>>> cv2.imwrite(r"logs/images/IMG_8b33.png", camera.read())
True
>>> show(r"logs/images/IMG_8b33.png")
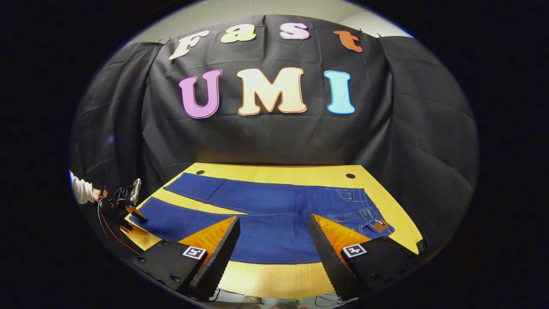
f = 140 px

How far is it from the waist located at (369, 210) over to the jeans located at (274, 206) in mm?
Just about 345 millimetres.
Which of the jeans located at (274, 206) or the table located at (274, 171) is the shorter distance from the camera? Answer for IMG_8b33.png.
The jeans is nearer the lens.
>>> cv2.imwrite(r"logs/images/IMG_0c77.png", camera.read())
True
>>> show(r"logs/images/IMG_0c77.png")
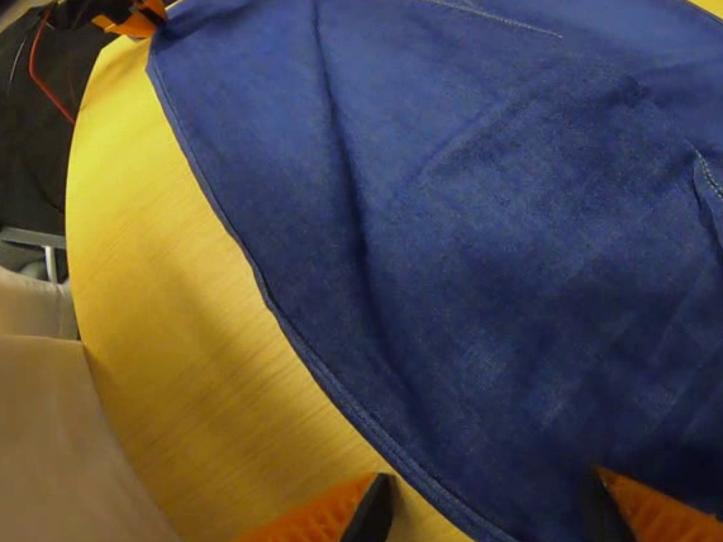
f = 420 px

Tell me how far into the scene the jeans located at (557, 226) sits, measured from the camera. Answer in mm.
141 millimetres or so.
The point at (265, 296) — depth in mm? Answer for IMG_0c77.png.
The camera is 173 millimetres from the point at (265, 296).
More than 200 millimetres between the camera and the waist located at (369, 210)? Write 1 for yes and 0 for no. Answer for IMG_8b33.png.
1
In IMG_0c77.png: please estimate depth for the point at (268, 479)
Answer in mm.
It's roughly 149 millimetres from the lens.
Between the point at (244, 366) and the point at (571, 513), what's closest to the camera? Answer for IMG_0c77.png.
The point at (571, 513) is closer.
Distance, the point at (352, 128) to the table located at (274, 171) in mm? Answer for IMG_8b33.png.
I get 558 millimetres.
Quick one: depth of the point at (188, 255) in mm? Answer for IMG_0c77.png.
I'd estimate 202 millimetres.
